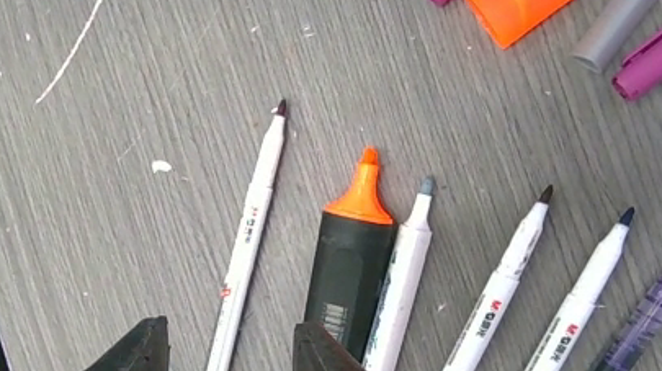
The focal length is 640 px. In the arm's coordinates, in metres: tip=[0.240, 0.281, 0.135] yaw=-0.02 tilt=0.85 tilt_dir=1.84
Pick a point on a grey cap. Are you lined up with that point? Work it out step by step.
Grey cap: pixel (633, 0)
Spot straight below the gripper: (317, 284)
Error right in the picture ≈ 0.106 m
Error up in the picture ≈ 0.098 m
Picture right, in the arm's axes = (cos(yaw), sin(yaw)) = (cos(-0.02), sin(-0.02)) = (1.000, -0.020)
Picture up, in the arm's axes = (-sin(yaw), cos(yaw)) = (0.020, 1.000)
Move = error right × picture right + error up × picture up = 0.106 × (1.000, -0.020) + 0.098 × (0.020, 1.000) = (0.108, 0.096) m
New position = tip + move = (0.240, 0.281) + (0.108, 0.096) = (0.348, 0.377) m
Distance to move = √(0.108² + 0.096²) = 0.144 m
Lined up (within 0.02 m)? 0.144 ≥ 0.02, so no
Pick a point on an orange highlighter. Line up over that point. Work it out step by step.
Orange highlighter: pixel (357, 229)
Spot straight below the gripper: (317, 284)
Error right in the picture ≈ 0.016 m
Error up in the picture ≈ 0.021 m
Picture right, in the arm's axes = (cos(yaw), sin(yaw)) = (cos(-0.02), sin(-0.02)) = (1.000, -0.020)
Picture up, in the arm's axes = (-sin(yaw), cos(yaw)) = (0.020, 1.000)
Move = error right × picture right + error up × picture up = 0.016 × (1.000, -0.020) + 0.021 × (0.020, 1.000) = (0.016, 0.021) m
New position = tip + move = (0.240, 0.281) + (0.016, 0.021) = (0.256, 0.302) m
Distance to move = √(0.016² + 0.021²) = 0.026 m
Lined up before the move (within 0.02 m)? 0.026 ≥ 0.02, so no
